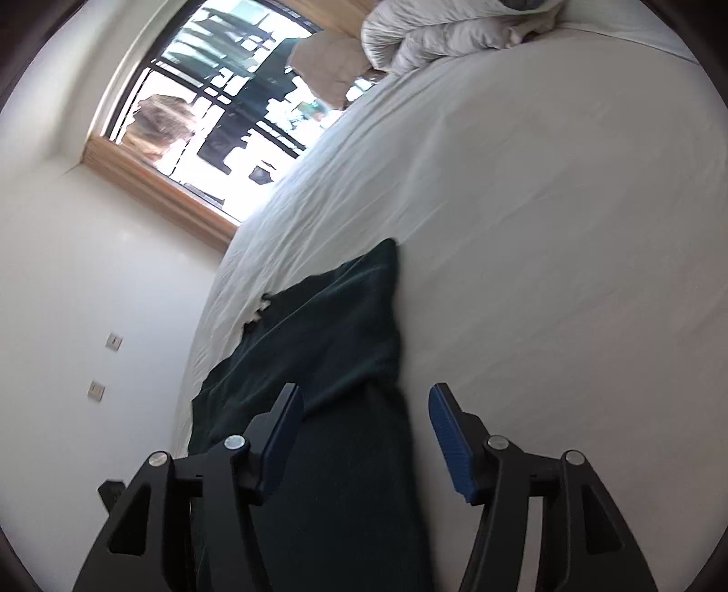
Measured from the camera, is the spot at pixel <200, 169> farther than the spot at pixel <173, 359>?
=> Yep
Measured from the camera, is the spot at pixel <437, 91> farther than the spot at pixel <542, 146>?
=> Yep
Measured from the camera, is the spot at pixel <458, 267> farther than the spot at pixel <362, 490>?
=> Yep
